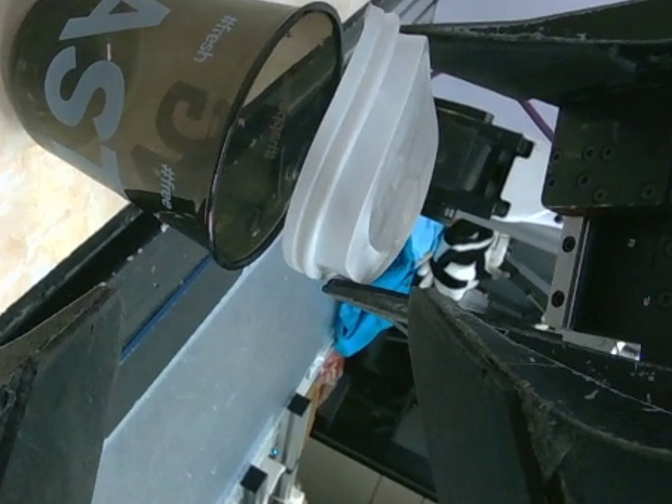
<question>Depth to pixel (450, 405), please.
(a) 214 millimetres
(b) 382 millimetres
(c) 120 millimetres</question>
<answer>(c)</answer>
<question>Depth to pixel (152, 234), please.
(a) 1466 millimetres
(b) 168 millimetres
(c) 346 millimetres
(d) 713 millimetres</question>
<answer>(c)</answer>
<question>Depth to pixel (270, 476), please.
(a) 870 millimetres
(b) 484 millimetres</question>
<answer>(a)</answer>
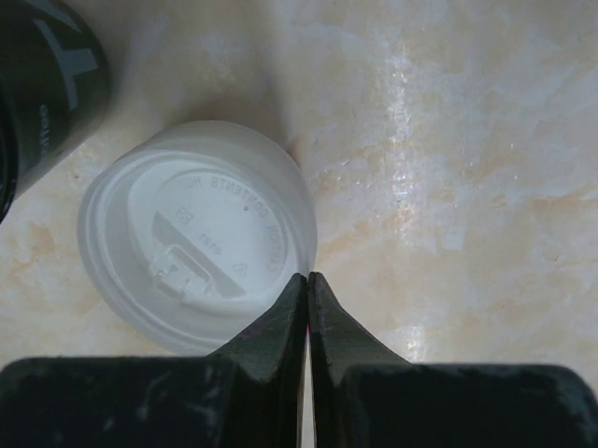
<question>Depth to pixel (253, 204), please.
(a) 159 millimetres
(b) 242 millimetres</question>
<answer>(a)</answer>
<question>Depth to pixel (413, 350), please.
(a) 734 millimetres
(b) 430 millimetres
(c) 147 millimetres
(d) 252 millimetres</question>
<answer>(d)</answer>
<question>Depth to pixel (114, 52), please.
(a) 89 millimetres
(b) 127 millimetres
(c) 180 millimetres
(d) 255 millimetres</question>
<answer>(c)</answer>
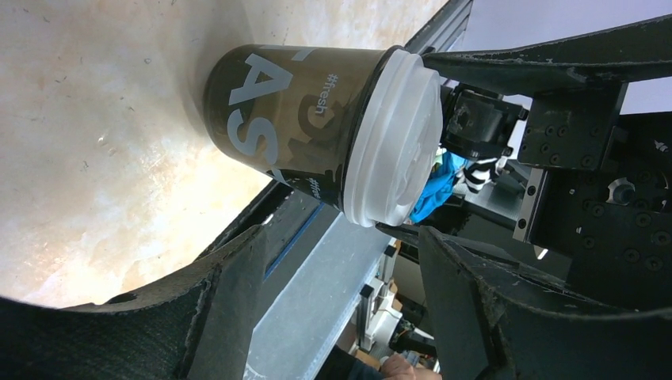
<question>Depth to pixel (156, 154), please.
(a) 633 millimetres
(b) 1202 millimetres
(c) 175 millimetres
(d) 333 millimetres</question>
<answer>(c)</answer>
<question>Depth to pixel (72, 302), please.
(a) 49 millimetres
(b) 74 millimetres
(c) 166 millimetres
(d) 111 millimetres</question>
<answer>(c)</answer>
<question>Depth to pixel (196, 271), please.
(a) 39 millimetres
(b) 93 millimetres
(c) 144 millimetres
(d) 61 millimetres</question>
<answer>(b)</answer>
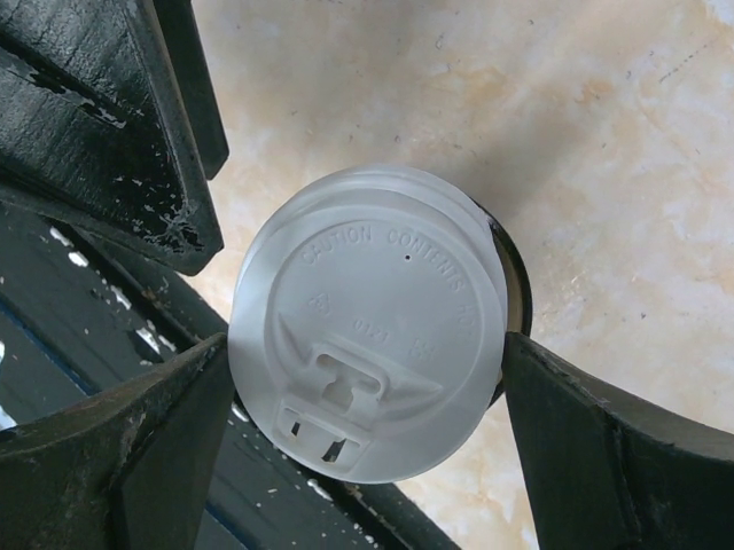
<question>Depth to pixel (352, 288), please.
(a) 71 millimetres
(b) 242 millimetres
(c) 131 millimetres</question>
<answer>(c)</answer>
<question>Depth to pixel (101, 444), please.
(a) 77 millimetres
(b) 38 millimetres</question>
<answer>(a)</answer>
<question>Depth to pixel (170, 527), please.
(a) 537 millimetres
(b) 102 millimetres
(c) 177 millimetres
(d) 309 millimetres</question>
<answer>(b)</answer>
